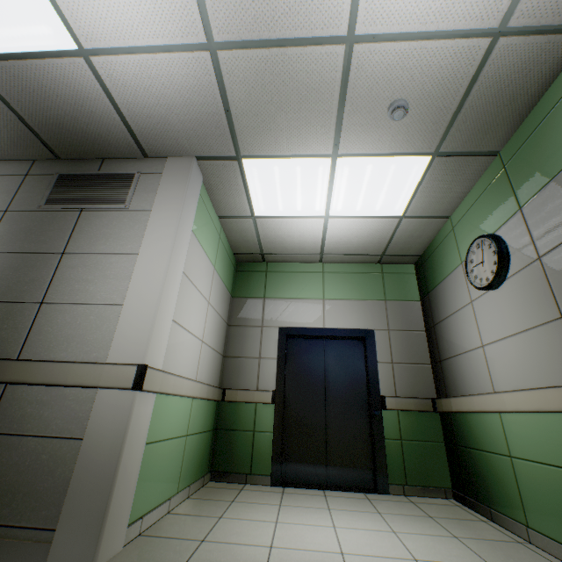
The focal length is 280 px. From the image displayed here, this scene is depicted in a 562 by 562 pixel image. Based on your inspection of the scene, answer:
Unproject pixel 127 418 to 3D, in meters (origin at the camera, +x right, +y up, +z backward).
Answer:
(-1.06, -0.95, -1.94)

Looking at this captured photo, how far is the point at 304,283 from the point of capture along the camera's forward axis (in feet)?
15.9

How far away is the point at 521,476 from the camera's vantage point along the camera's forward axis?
2.43m

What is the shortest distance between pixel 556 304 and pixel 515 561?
186 cm

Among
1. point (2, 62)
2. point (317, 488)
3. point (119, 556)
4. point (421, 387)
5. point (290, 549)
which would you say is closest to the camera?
point (119, 556)

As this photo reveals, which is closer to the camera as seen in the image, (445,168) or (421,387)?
(445,168)

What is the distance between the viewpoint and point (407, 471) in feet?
11.9

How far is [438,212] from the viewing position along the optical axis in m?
3.61

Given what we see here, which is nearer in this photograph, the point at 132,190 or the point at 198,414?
the point at 132,190

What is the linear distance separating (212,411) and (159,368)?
6.12 ft

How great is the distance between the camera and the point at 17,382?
207 centimetres

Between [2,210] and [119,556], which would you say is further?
[2,210]

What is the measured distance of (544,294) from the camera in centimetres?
222

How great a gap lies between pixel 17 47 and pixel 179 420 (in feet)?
11.1

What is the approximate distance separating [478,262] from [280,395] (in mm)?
3000

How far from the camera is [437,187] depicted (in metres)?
3.22

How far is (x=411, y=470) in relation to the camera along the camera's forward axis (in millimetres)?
3627

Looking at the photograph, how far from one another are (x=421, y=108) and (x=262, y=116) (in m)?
1.38

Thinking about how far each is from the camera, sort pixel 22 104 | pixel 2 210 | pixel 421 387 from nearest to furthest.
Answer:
pixel 22 104
pixel 2 210
pixel 421 387

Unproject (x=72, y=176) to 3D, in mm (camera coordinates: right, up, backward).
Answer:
(-2227, 1120, -3000)

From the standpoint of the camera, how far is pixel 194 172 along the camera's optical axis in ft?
9.80

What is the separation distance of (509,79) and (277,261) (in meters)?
3.56

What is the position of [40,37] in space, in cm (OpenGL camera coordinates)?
(-176, 179, -206)
